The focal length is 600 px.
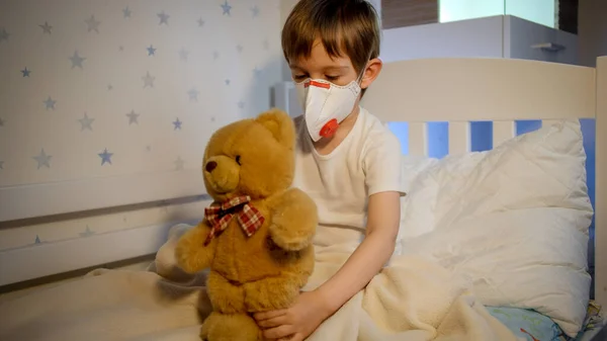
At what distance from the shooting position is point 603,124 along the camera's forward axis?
130 cm

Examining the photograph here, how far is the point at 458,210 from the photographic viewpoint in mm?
1377

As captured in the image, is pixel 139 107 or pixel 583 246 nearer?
pixel 583 246

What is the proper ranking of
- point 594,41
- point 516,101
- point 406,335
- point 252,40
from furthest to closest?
point 594,41, point 252,40, point 516,101, point 406,335

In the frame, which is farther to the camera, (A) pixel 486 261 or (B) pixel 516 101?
(B) pixel 516 101

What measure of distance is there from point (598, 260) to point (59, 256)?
1157mm

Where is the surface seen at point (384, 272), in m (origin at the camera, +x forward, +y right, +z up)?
(1.07, 0.14, -0.18)

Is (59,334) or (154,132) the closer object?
(59,334)

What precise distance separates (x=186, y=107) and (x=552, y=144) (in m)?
0.91

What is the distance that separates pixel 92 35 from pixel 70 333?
0.71 m

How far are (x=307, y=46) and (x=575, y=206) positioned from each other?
0.68 metres

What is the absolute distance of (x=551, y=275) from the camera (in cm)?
118

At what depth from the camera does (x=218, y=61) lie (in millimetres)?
1705

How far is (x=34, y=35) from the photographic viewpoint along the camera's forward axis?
1.29m

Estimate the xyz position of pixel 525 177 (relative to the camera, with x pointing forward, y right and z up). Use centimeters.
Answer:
(131, 48, -2)

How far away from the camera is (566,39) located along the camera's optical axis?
7.06 feet

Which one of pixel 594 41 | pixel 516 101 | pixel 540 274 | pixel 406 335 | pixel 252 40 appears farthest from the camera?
pixel 594 41

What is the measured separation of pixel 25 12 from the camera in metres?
1.27

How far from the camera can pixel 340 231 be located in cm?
119

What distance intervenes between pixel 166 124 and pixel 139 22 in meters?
0.26

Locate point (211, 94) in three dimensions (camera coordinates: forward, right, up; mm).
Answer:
(1691, -256, 212)

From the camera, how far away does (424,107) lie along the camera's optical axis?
1615 millimetres

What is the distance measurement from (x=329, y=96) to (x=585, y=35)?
1.63 m
